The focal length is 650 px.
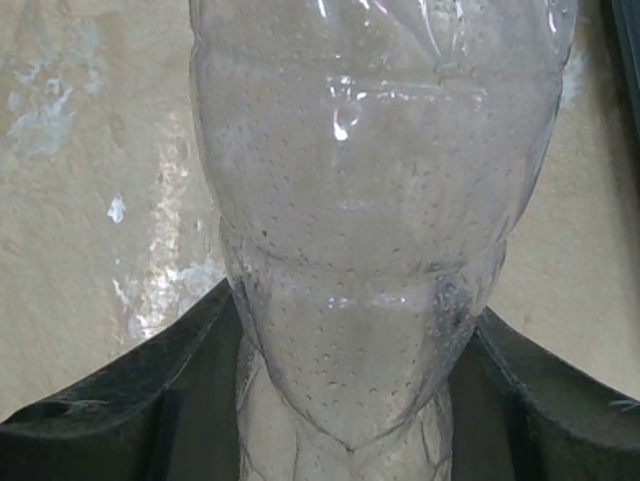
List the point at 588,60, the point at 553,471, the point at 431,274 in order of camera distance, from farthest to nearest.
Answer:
the point at 588,60
the point at 431,274
the point at 553,471

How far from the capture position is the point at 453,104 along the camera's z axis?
0.077 metres

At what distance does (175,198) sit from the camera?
0.252 metres

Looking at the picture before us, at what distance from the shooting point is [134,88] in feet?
0.820

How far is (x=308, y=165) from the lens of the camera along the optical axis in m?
0.080

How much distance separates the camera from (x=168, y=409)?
0.263 feet

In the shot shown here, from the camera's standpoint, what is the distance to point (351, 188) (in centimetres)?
8.0

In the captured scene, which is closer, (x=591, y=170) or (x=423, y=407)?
(x=423, y=407)

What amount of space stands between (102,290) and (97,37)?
9.8cm

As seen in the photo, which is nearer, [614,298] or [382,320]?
[382,320]

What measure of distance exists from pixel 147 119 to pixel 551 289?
0.562ft

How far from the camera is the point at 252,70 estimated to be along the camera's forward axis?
79 mm

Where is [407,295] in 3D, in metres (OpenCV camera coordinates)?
(0.011, 0.007, 0.085)

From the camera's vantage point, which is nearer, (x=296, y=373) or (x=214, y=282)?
(x=296, y=373)

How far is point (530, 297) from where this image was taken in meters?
0.253

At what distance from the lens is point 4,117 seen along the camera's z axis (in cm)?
25.1

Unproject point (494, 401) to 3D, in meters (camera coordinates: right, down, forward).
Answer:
(0.023, 0.021, 0.086)

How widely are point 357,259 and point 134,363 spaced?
1.45 inches

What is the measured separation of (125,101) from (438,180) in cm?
19.8

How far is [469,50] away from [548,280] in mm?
195

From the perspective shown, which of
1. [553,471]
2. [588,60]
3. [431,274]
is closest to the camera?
[553,471]

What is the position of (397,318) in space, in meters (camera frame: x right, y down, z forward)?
(0.010, 0.010, 0.086)

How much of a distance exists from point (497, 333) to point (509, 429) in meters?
0.028
